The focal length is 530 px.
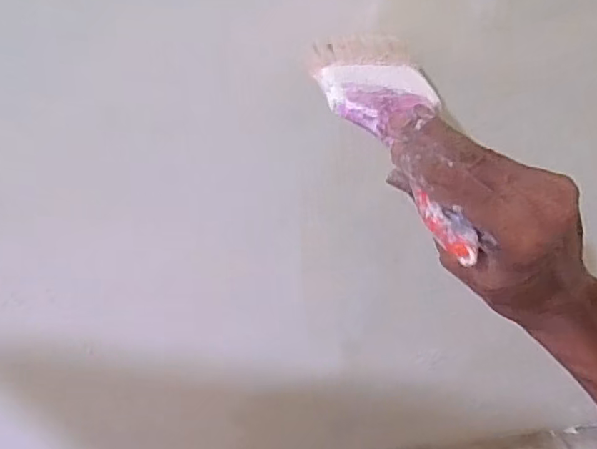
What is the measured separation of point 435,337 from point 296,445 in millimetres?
203

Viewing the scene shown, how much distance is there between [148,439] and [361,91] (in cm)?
46.7

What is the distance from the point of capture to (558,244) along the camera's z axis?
0.870ft

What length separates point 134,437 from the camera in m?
0.60

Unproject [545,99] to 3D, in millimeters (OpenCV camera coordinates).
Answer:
(207, -104, 446)

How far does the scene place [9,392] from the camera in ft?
1.79

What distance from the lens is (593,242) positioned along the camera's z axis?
1.819 feet

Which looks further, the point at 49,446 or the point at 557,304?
the point at 49,446

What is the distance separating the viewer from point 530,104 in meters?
0.45

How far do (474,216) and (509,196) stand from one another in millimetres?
21

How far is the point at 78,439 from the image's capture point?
1.945 feet

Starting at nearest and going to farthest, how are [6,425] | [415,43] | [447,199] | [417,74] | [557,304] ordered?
[447,199], [557,304], [417,74], [415,43], [6,425]

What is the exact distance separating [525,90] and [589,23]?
6.6cm

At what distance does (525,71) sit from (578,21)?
5.1 centimetres

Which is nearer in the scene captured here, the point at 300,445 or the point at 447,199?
the point at 447,199

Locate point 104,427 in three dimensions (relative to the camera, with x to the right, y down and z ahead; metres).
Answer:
(-0.213, 0.223, 0.586)

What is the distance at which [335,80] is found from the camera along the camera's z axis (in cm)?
33.6

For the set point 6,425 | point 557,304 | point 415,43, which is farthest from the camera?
point 6,425

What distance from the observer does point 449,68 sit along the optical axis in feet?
1.37

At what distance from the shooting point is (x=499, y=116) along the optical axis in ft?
1.46

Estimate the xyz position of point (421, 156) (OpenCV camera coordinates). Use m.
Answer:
(0.064, -0.035, 0.275)

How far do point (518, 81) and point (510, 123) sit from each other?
3.5 centimetres

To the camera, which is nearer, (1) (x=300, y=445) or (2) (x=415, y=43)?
(2) (x=415, y=43)
